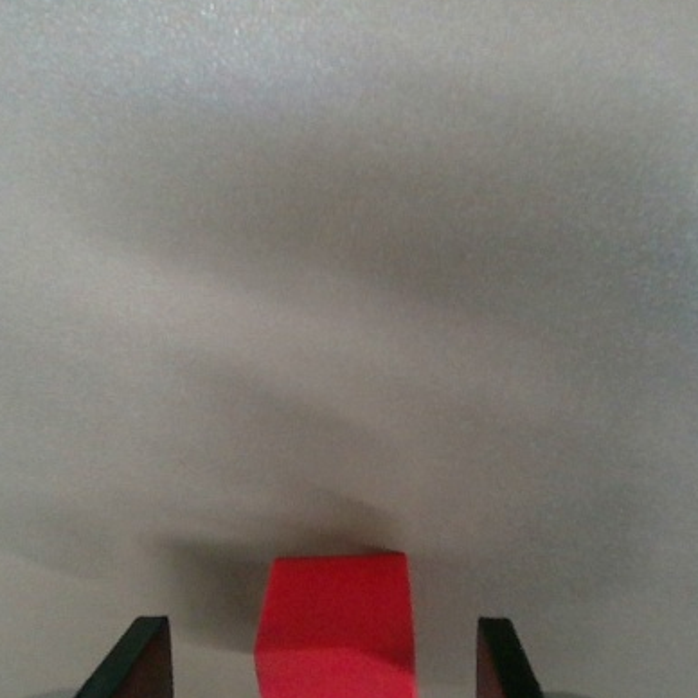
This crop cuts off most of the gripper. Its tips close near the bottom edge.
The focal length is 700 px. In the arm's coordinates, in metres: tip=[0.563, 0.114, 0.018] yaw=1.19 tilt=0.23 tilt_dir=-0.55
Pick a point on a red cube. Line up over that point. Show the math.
Red cube: pixel (339, 657)
Going straight down, the gripper lands at: (323, 676)
Gap right in the picture ≈ 0.005 m
Gap up in the picture ≈ 0.016 m
Picture right, in the arm's axes = (cos(yaw), sin(yaw)) = (cos(1.19), sin(1.19)) = (0.372, 0.928)
Picture up, in the arm's axes = (-sin(yaw), cos(yaw)) = (-0.928, 0.372)
Move = gap right × picture right + gap up × picture up = 0.005 × (0.372, 0.928) + 0.016 × (-0.928, 0.372) = (-0.013, 0.011) m
New position = tip + move = (0.563, 0.114) + (-0.013, 0.011) = (0.550, 0.125) m
Length of the move = √((-0.013)² + 0.011²) = 0.017 m
Lined up to begin with (within 0.02 m)? 0.017 < 0.02, so yes
